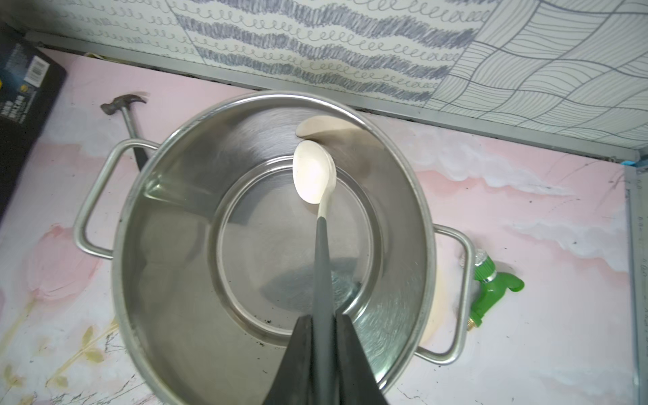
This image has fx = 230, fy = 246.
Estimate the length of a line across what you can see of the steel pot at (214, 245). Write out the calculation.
Actual span ≈ 26.2 cm
Opposite edges: (117, 319), (425, 200)
Span in the image = √((425 − 117)² + (319 − 200)²) = 330 px
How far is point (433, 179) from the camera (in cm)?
37.2
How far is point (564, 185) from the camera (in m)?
0.371
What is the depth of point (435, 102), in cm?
39.2
